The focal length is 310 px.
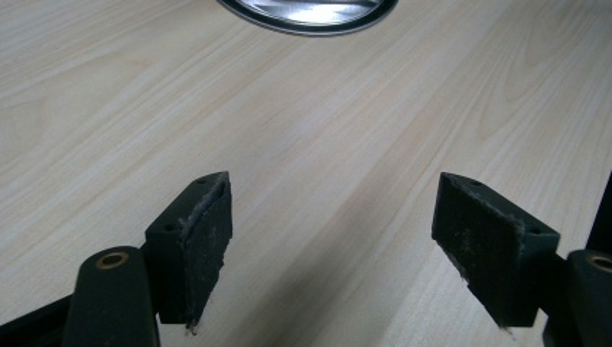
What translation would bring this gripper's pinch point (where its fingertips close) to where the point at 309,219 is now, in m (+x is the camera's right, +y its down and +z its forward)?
(-0.008, 0.013, 0.032)

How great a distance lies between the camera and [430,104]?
187 mm

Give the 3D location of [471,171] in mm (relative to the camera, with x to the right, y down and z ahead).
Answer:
(89, -1, 168)

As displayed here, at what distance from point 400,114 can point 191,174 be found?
118 millimetres

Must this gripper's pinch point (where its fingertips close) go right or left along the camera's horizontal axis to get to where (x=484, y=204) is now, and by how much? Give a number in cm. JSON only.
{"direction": "right", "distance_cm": 3.5}

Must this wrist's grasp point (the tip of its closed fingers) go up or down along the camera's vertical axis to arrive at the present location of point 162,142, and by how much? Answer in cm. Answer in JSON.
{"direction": "up", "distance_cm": 2.3}

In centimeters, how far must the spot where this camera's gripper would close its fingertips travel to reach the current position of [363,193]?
4.5

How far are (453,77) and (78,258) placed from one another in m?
0.223

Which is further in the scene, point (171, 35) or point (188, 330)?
point (171, 35)

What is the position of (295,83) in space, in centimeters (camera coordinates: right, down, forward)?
(-0.6, -5.2, 18.2)

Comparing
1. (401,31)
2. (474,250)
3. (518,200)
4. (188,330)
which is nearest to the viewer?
(474,250)

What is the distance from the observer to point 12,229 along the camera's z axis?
0.421ft

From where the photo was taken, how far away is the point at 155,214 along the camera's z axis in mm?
138

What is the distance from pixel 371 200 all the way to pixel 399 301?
47 millimetres

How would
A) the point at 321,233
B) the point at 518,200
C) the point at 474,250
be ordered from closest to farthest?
1. the point at 474,250
2. the point at 321,233
3. the point at 518,200

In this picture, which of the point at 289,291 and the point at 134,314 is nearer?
the point at 134,314

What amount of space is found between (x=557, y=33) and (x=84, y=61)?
319mm

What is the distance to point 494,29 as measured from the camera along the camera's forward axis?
8.93 inches

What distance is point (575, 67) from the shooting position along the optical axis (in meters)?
0.218

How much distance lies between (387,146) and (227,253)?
0.098 metres

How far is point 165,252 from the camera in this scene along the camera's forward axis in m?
0.067

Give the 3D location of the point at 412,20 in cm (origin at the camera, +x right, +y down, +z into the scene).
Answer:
(7.5, -10.8, 22.0)

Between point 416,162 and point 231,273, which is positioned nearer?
point 231,273

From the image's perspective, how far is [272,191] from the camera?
14.9cm

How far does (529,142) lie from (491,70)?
0.056 m

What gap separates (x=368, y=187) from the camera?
15.6cm

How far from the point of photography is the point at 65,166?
0.143 meters
